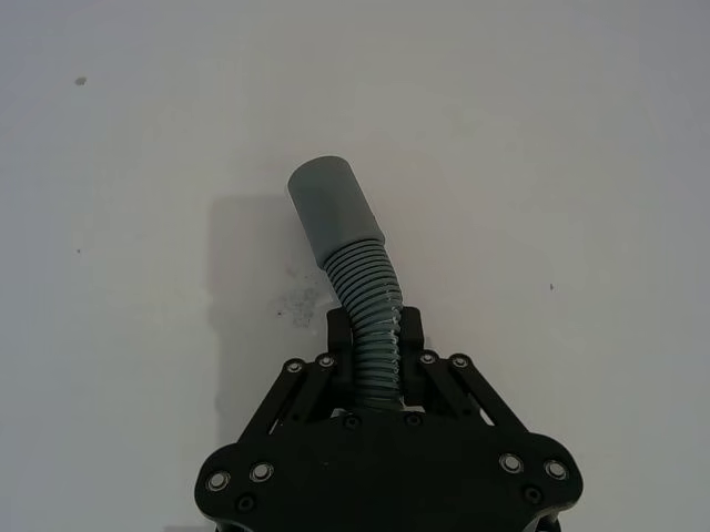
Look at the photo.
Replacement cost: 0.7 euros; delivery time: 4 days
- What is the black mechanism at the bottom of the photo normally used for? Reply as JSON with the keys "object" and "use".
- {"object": "robotic gripper", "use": "grasping and holding things"}
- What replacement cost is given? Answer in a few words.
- 0.7 euros
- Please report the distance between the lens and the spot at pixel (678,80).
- about 22.3 cm
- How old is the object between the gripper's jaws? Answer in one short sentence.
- I can't tell its age from the photo.
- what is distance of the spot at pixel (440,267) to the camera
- about 18.7 cm
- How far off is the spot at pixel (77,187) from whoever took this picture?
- about 19.2 cm
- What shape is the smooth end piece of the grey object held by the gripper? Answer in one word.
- Cylindrical
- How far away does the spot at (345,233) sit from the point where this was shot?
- about 17.1 cm
